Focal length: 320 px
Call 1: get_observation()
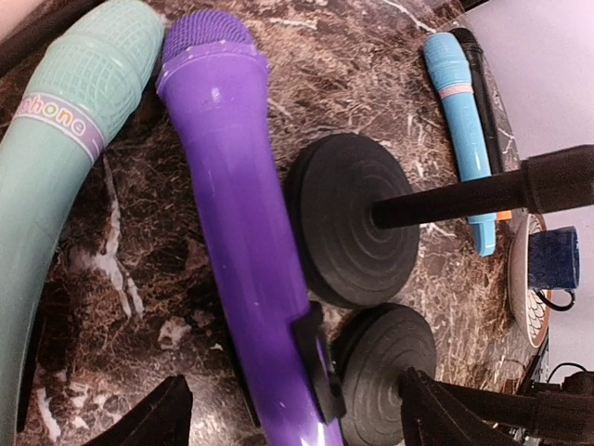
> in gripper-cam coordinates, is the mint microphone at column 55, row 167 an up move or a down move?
up
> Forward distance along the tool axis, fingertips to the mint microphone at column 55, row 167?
1.5 cm
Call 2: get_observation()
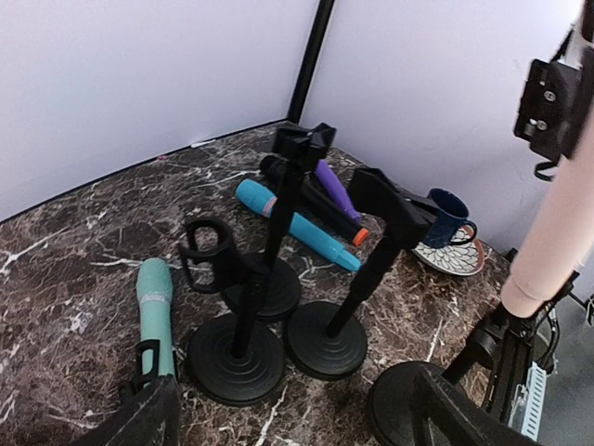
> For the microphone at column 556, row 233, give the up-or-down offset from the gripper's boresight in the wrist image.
up by 3.9 cm
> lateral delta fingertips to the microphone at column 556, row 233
right by 11.8 cm
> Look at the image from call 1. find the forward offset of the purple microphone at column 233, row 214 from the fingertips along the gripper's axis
3.8 cm
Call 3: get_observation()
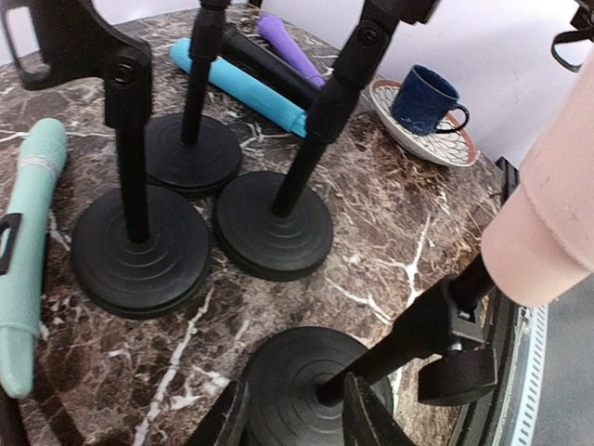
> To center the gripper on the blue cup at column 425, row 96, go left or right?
right
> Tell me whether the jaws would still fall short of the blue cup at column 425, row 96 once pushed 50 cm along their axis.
no
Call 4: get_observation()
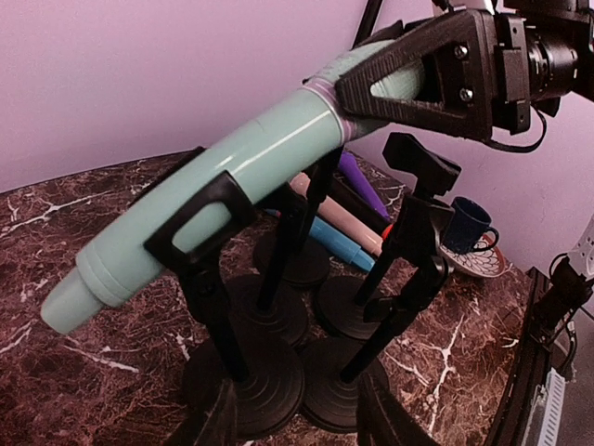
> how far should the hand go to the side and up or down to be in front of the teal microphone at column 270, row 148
left by 1.1 cm, then up by 6.3 cm
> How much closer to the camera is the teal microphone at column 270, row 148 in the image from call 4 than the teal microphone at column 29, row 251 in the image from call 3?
2.4 cm
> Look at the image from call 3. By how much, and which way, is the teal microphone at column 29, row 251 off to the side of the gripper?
left by 16.5 cm
